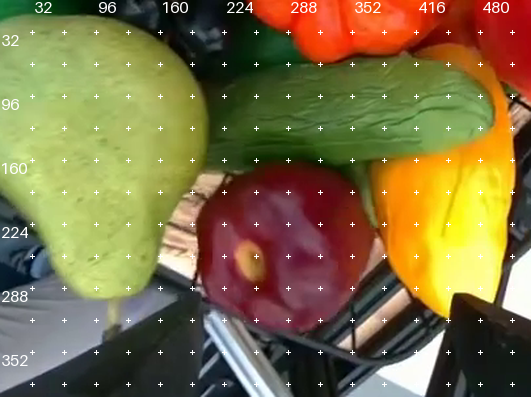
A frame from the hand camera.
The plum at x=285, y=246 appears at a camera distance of 6 inches.
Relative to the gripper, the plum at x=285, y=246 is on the left.
